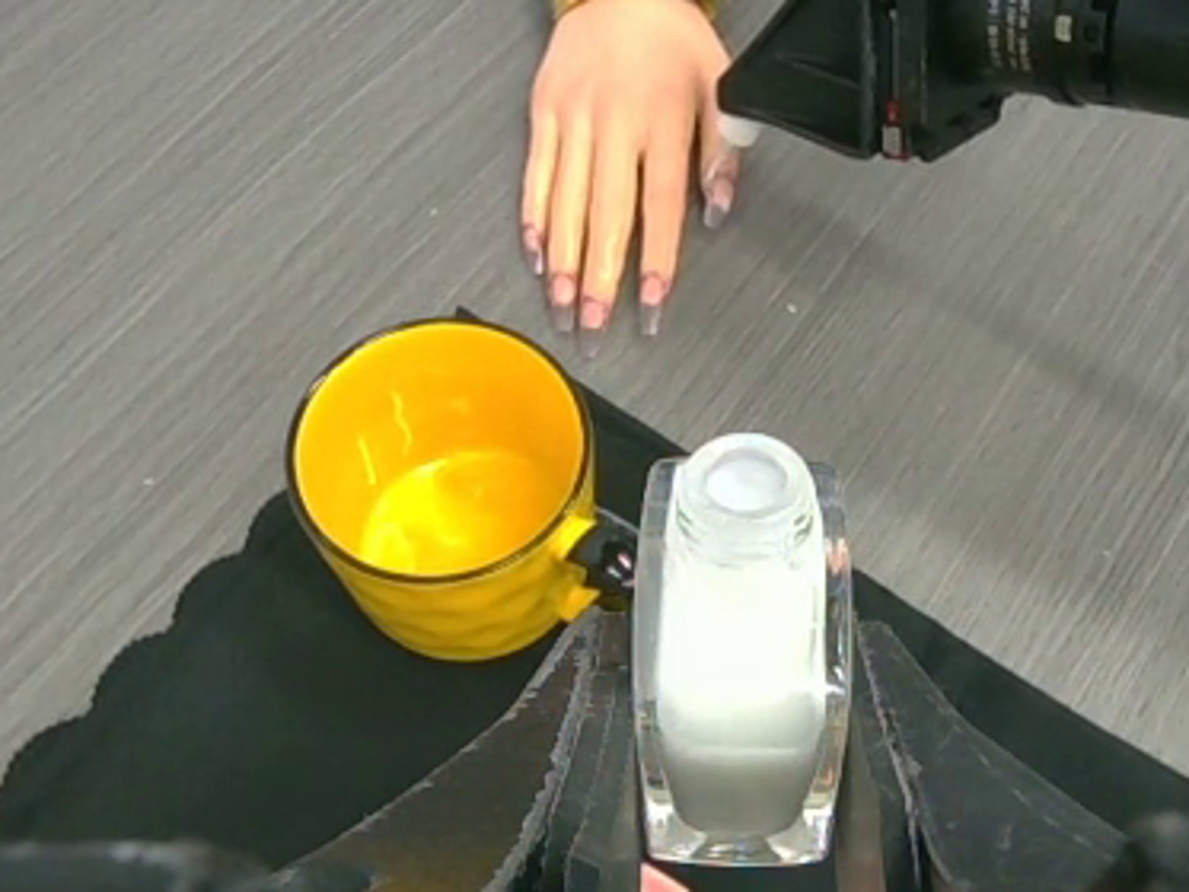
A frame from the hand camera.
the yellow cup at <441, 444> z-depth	43.4 centimeters
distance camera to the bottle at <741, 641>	11.4 centimeters
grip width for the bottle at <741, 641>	2.0 centimeters
